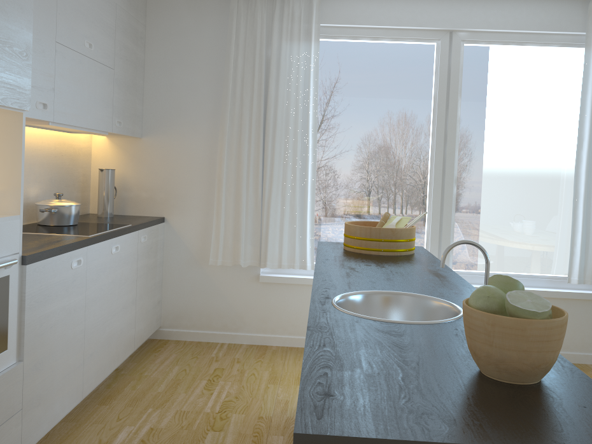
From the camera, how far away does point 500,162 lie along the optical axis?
4.27 m

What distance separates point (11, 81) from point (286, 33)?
93.4 inches

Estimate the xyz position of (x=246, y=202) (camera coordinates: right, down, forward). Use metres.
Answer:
(-0.37, -0.15, 4.23)

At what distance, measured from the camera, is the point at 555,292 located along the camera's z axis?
13.8ft

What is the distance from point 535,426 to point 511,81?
3.77 meters

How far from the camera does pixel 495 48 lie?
4.20 meters

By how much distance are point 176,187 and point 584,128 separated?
308 centimetres

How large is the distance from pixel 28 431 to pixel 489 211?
11.0ft

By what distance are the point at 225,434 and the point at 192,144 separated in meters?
2.20

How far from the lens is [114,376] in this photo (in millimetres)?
3633

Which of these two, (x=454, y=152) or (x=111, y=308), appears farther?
(x=454, y=152)

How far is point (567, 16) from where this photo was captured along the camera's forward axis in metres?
4.06

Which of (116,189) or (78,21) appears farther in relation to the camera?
(116,189)

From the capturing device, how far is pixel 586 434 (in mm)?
924

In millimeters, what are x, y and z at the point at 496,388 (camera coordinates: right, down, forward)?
(389, 322, 1108)

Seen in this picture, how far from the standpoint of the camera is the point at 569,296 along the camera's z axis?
4.19 m

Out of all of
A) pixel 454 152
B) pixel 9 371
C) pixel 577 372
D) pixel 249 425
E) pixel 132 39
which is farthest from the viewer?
pixel 454 152

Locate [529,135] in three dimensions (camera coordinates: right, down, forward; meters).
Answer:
(1.78, -0.66, 4.24)

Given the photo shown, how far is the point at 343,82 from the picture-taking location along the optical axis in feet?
14.0

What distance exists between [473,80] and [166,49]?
2352 millimetres

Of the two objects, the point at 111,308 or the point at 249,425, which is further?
the point at 111,308

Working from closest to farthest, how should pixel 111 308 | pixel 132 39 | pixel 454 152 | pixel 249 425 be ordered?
1. pixel 249 425
2. pixel 111 308
3. pixel 132 39
4. pixel 454 152

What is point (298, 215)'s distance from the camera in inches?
167
